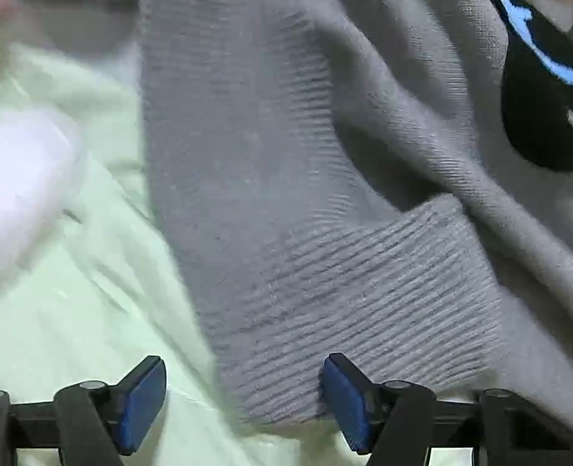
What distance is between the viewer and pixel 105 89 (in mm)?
244

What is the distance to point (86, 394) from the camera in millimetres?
85

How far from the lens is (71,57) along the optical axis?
25.9cm

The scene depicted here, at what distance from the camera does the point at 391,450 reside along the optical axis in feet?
0.22

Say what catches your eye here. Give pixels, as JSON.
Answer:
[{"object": "grey sweater", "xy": [312, 143]}, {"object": "ribbed cuff", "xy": [361, 291]}]
